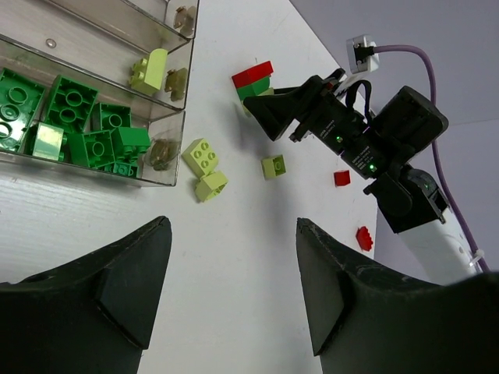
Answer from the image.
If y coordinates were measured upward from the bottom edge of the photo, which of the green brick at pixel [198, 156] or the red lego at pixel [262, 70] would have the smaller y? the green brick
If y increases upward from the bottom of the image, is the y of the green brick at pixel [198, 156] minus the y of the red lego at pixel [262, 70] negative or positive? negative
